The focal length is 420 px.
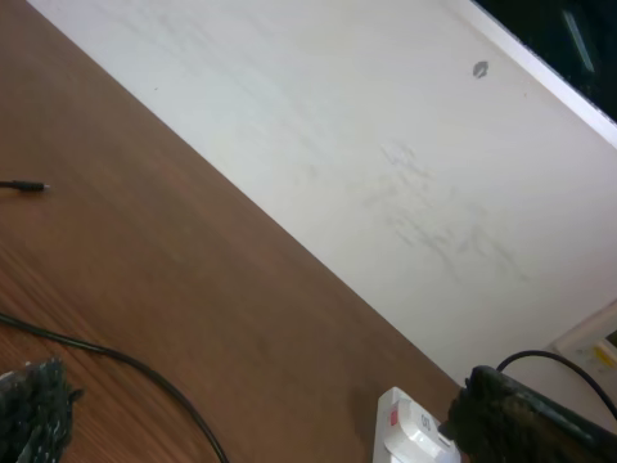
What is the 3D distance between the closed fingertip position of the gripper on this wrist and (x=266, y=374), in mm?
297

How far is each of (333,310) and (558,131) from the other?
1.175 feet

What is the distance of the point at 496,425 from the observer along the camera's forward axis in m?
0.085

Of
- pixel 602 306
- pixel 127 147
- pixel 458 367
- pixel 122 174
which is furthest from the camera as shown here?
pixel 458 367

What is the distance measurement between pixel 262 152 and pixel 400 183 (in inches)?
7.99

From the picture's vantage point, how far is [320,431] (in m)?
0.370

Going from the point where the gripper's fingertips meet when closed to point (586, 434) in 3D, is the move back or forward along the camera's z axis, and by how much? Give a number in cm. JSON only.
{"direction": "back", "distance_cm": 2.8}

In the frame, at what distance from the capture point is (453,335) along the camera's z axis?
2.114ft

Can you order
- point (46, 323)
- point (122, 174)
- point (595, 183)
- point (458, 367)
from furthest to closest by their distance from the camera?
point (458, 367)
point (595, 183)
point (122, 174)
point (46, 323)

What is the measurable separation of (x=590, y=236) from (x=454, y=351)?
0.241 m

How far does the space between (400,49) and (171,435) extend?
507 mm

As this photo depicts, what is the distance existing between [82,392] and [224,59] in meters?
0.490

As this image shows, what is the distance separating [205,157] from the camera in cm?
63.8

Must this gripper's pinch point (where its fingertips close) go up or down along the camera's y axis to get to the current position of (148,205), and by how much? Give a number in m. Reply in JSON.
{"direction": "up", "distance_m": 0.063}

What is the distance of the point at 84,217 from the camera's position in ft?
1.175

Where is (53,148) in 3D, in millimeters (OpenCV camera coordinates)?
(-259, -84, 399)

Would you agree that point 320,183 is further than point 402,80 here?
Yes

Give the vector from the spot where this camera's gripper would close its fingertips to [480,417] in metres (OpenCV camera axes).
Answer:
(0.045, 0.005, -0.003)

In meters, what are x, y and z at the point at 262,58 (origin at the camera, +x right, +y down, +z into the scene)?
(-0.065, -0.243, 0.579)

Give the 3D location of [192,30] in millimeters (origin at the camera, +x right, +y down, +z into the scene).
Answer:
(-168, -291, 586)

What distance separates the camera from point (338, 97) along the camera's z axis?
0.577 m

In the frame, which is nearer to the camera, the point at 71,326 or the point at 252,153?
the point at 71,326

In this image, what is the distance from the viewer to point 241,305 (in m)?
0.426

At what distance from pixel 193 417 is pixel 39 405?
0.757ft

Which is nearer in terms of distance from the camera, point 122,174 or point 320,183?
point 122,174

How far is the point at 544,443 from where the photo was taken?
71 millimetres

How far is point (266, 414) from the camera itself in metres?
0.339
